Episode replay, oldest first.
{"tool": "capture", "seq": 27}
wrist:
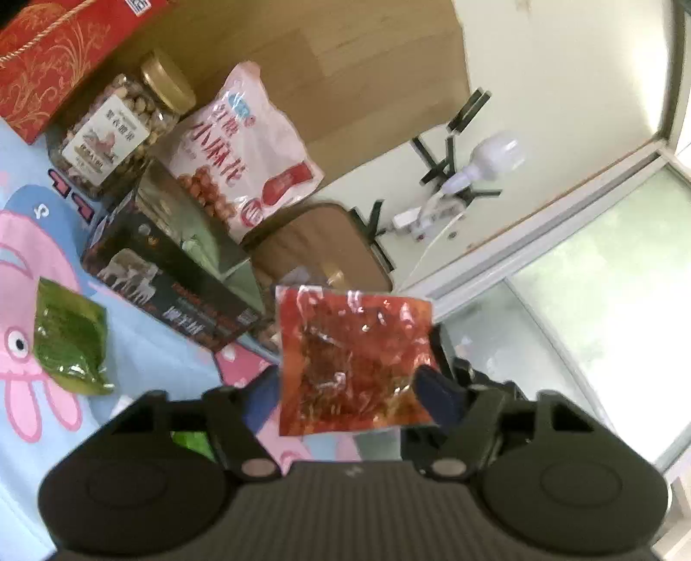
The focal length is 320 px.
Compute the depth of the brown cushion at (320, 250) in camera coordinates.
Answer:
The brown cushion at (320, 250) sits about 602 mm away.
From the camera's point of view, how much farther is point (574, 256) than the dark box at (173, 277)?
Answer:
Estimated 475 mm.
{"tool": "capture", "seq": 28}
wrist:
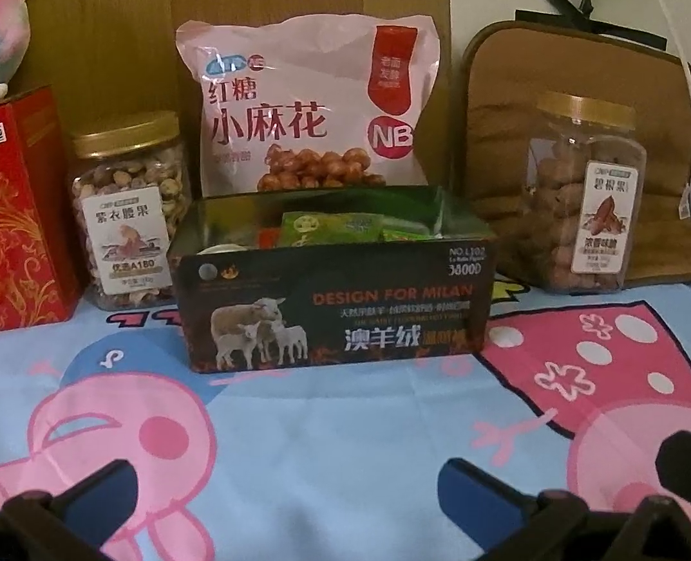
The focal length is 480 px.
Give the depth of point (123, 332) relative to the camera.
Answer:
Maybe 341 mm.
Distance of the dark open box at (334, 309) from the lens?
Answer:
Somewhere near 288 mm.
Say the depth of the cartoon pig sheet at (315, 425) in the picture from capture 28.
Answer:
Estimated at 257 mm.
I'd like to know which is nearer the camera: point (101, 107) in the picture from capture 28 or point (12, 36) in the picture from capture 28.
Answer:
The nearer one is point (12, 36) in the picture from capture 28.
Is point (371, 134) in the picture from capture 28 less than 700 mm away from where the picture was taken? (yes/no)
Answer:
yes
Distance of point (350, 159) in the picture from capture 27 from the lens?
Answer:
I'd say 495 mm.
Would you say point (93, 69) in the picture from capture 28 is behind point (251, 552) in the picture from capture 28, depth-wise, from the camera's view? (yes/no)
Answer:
yes
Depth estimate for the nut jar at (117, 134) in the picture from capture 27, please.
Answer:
Around 218 mm.
